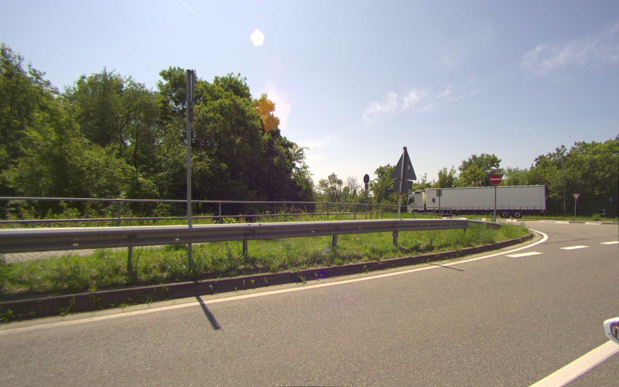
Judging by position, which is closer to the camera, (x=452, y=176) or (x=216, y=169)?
(x=216, y=169)

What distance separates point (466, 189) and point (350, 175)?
114ft

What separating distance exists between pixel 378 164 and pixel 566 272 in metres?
60.8

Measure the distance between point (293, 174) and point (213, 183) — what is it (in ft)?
34.4

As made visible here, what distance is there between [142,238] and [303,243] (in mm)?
3649

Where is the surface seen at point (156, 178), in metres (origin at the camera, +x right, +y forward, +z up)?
(-9.16, 18.74, 0.99)

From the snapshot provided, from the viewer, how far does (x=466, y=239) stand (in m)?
9.37

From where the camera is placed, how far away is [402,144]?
8.01 metres

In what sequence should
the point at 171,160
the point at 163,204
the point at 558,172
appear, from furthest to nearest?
1. the point at 558,172
2. the point at 171,160
3. the point at 163,204

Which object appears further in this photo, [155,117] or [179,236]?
[155,117]

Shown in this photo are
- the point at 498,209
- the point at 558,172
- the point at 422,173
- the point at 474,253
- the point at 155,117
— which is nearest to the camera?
the point at 474,253

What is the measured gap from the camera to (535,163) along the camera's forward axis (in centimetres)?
4579

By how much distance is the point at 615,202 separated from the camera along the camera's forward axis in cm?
4353

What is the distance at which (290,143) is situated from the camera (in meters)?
33.4

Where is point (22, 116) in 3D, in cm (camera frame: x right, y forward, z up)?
(-1726, 1894, 452)

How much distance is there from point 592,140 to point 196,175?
59.9 m

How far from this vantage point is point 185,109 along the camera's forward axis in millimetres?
5334

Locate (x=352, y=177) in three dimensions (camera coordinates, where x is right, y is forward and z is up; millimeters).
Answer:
(9520, 74403, 4200)

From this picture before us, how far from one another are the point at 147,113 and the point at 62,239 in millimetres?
18893

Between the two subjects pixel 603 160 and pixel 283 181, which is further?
pixel 603 160

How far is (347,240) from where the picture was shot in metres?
8.20

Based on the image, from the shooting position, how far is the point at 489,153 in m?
54.6

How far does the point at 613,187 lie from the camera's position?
43565 mm
